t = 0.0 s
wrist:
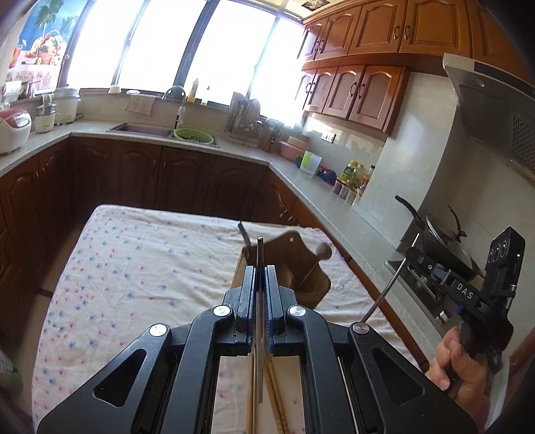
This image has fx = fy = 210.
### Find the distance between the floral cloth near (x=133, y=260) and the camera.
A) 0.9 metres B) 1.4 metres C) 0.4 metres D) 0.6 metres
C

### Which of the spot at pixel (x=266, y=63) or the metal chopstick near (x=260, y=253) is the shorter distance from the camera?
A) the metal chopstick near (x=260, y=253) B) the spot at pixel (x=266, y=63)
A

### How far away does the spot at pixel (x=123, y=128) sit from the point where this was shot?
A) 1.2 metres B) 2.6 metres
A

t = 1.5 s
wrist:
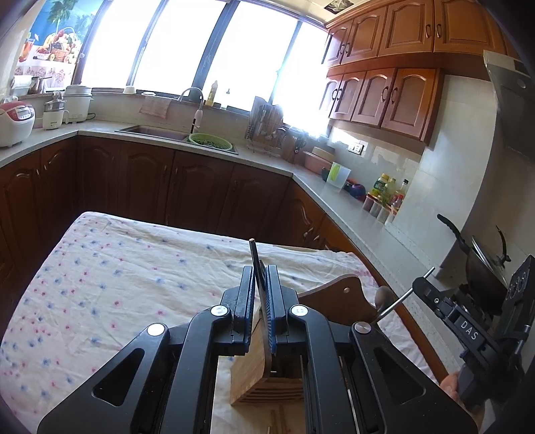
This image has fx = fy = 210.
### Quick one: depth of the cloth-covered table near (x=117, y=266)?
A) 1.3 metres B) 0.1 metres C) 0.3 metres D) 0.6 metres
C

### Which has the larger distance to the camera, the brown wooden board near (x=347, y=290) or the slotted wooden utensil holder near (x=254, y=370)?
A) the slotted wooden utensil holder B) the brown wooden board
B

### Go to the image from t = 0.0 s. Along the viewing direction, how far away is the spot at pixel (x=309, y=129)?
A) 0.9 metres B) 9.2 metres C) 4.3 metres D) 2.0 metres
D

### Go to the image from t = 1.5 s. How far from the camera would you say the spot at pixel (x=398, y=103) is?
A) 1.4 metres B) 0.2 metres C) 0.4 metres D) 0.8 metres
D

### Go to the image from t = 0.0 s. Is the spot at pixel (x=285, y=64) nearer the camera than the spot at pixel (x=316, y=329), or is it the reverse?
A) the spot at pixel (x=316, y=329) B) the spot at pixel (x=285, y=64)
A

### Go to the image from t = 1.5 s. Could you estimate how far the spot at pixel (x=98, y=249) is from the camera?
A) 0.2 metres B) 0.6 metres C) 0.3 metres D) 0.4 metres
C

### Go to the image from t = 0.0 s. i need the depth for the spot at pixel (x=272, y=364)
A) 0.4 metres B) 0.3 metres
B

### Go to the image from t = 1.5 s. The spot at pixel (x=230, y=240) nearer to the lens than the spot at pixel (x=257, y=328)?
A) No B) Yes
A

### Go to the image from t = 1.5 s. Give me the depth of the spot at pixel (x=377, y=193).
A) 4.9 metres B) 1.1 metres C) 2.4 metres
B

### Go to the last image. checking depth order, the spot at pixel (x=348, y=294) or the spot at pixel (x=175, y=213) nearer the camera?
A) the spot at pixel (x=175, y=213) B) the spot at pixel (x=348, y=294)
B

